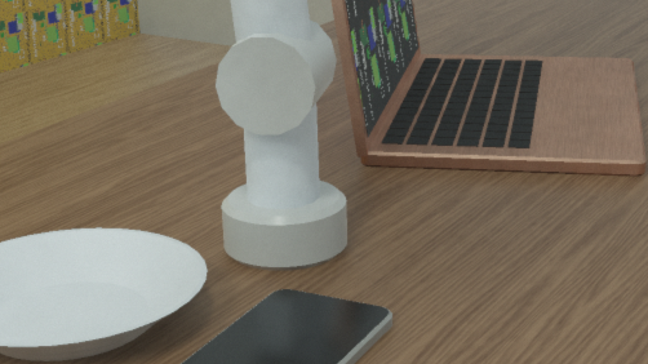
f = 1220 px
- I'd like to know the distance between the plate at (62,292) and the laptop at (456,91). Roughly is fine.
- Around 18 in, point to point.
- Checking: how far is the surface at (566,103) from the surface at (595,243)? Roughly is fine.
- I get 11 in.
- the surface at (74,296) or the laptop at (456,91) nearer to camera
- The surface at (74,296) sits closer.
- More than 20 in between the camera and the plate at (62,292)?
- yes
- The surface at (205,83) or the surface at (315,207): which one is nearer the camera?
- It looks like the surface at (315,207) is nearer.
